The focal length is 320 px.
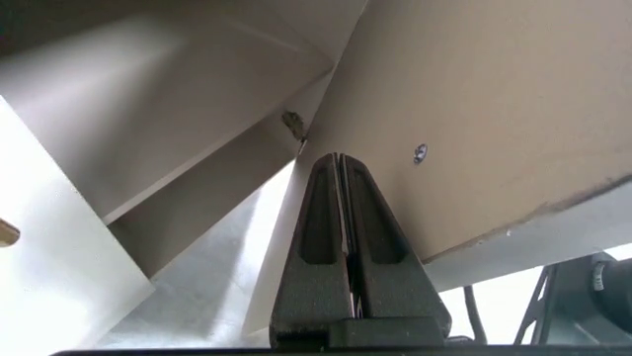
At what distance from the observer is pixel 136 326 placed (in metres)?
0.59

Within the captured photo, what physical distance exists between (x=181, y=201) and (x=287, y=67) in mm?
323

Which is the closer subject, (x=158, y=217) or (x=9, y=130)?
(x=9, y=130)

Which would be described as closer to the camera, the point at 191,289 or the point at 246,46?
the point at 246,46

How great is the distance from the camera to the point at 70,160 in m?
0.31

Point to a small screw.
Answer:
(421,153)

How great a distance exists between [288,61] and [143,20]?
0.20 metres

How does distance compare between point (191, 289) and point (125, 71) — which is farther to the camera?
point (191, 289)

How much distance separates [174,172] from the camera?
352 millimetres

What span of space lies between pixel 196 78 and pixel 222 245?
40.9 cm

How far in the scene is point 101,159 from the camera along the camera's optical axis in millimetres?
324

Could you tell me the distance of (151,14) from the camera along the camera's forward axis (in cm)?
42.8

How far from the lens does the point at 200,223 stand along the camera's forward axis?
0.60 meters

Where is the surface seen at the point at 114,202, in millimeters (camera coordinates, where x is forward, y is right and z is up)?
(311, -197, -20)

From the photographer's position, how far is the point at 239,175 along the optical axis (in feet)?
2.19

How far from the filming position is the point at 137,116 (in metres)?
0.36

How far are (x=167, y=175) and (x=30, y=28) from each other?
239mm

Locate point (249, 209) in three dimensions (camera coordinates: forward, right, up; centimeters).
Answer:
(77.0, -16.0, -6.4)

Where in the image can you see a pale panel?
(495,99)
